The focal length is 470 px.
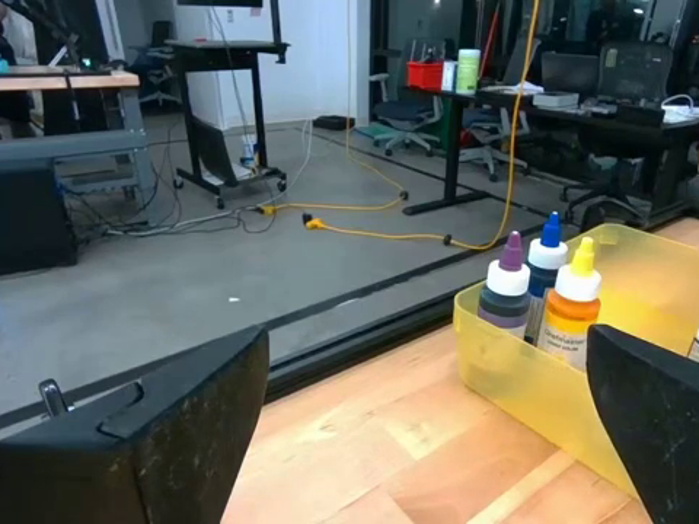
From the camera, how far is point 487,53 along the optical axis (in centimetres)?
247.4

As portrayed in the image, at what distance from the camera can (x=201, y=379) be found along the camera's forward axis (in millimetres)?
79

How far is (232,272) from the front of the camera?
2.33 m

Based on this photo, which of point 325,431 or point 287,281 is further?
point 287,281

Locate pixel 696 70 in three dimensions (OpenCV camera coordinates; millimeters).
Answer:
(2210, -1223, 2819)

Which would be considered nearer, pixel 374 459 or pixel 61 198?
pixel 374 459

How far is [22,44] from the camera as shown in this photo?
7.377ft

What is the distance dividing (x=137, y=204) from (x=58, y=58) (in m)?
1.09

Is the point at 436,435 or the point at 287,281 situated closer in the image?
the point at 436,435

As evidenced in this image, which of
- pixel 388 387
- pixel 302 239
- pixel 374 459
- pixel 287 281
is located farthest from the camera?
pixel 302 239

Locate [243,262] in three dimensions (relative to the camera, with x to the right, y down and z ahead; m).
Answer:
(-0.525, 0.004, 2.417)

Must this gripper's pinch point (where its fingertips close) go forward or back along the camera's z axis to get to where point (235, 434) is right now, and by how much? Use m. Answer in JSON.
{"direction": "back", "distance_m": 0.019}

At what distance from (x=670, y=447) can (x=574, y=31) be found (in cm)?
390.3

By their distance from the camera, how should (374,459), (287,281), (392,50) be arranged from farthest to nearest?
(392,50) → (287,281) → (374,459)

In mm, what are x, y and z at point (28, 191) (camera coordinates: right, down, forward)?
(-1466, -323, 2268)

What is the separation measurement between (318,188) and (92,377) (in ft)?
6.67

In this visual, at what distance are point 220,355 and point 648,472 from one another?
0.08m

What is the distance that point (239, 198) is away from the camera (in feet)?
10.64

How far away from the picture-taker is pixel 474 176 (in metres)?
3.50

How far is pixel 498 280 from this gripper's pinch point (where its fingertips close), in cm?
21.3

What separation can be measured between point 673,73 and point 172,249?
3221mm

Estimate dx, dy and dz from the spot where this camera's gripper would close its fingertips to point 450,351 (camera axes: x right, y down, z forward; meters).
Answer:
(0.066, 0.054, 0.278)

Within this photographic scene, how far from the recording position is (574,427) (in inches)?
10.79

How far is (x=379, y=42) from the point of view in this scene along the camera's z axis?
4215 millimetres

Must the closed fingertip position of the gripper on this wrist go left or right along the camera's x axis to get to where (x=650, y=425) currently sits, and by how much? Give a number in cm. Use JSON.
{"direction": "right", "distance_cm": 3.5}

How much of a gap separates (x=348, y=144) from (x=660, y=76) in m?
2.58

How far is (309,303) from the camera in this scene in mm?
2058
